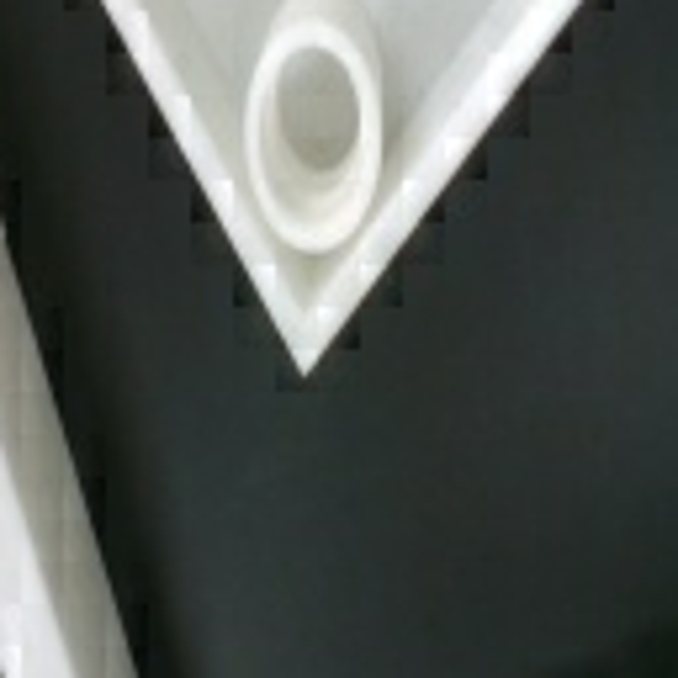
* **spatial distance the raised round socket at [315, 113] to the surface at [373, 410]:** 5.2 centimeters
* **real distance the surface at [124, 129] to the surface at [421, 278]:** 8.4 centimeters
* **the raised round socket at [315, 113] depth estimate:** 21.9 centimeters
* **the surface at [304, 13] vs the surface at [421, 278] nearer camera:** The surface at [304, 13]
* **camera depth of the surface at [389, 129]:** 22.0 centimeters
* **the surface at [124, 129] camera depth:** 22.4 centimeters
* **depth of the surface at [241, 458]:** 24.5 centimeters
